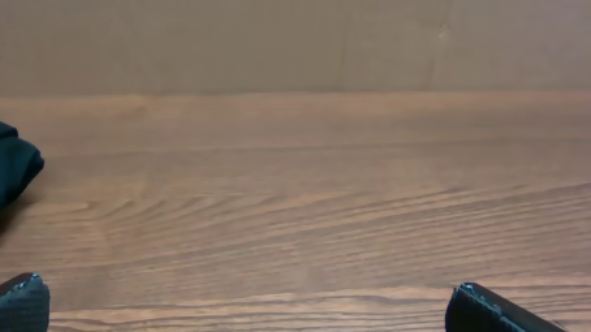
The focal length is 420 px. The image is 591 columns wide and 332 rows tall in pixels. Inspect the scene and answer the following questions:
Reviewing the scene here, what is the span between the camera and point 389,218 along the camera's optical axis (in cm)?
39.9

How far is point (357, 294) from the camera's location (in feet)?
1.040

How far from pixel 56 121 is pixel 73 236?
0.229 meters

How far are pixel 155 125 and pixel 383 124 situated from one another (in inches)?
11.49

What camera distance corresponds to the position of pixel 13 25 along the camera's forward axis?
502 millimetres

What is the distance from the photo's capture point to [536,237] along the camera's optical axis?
15.51 inches

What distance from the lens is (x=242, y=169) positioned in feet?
1.456

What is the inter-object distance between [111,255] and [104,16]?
34.9cm

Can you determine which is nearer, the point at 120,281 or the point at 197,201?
the point at 120,281

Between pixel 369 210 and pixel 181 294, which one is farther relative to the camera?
pixel 369 210

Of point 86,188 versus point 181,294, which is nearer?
point 181,294

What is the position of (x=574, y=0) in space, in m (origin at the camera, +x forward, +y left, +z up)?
(0.657, -0.411, 0.246)

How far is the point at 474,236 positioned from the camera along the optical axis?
387mm

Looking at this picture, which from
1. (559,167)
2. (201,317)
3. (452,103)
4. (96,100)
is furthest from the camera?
(452,103)

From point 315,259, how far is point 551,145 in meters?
0.376

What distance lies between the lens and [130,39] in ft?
1.787

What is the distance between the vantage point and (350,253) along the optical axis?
35.3 cm

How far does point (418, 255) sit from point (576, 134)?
1.190ft

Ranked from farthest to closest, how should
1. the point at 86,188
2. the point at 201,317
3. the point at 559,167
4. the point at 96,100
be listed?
1. the point at 96,100
2. the point at 559,167
3. the point at 86,188
4. the point at 201,317

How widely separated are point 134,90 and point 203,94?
0.099 m

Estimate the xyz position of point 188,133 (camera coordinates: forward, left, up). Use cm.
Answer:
(50.0, 13.0, 3.9)

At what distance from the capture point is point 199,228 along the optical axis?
0.360 m

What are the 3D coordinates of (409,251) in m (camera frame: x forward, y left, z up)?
(0.362, -0.092, -0.070)
